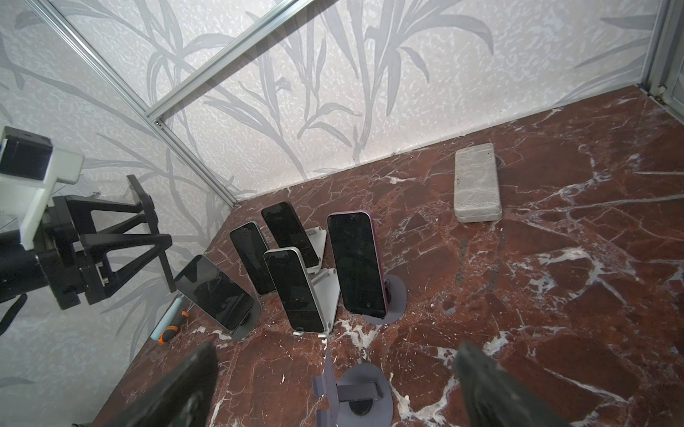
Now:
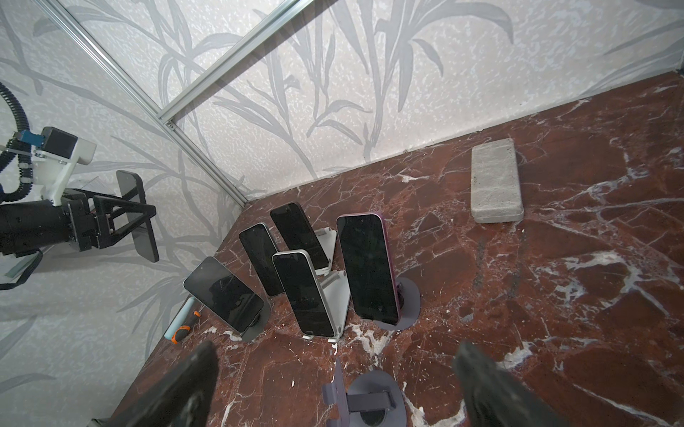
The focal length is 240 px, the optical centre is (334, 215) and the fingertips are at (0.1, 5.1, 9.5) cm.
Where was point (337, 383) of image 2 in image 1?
[327, 375]
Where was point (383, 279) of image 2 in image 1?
[371, 275]
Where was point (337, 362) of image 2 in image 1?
[327, 356]
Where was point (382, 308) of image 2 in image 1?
[370, 304]
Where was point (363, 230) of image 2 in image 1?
[353, 227]
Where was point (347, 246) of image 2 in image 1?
[337, 244]
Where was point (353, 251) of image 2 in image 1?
[343, 249]
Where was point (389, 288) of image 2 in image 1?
[378, 284]
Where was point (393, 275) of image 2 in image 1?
[381, 272]
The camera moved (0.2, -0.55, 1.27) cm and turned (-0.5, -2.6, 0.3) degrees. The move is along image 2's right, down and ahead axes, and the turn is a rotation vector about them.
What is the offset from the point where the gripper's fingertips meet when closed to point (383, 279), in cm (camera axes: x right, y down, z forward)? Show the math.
Same point in image 1: (371, 275)
Lens distortion: small
With the camera's turn undone = (371, 275) rotated by (0.5, 2.6, -0.3) degrees = (382, 273)
Parallax in y = 273 − 279 = -6 px, too small to triangulate
Depth ≈ 31.5 cm
Right of the camera ≈ 6.4 cm
Down from the camera ≈ 7.8 cm
Offset = (right, down, depth) − fingertips = (6.4, 7.8, 31.5) − (0.1, 5.1, 9.5) = (6.3, 2.7, 22.0) cm
Would the fingertips close on that exact spot? no
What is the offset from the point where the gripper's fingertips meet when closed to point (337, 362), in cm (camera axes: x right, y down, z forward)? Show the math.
Same point in image 1: (327, 356)
Lens distortion: small
With the camera's turn undone = (327, 356) rotated by (0.5, 2.6, -0.3) degrees = (339, 353)
Parallax in y = 353 − 362 = -9 px, too small to triangulate
Depth ≈ 25.9 cm
Right of the camera ≈ 0.4 cm
Down from the camera ≈ 14.8 cm
Offset = (right, down, depth) − fingertips = (0.4, 14.8, 25.9) − (0.1, 5.1, 9.5) = (0.3, 9.7, 16.4) cm
Would the fingertips close on that exact spot? no
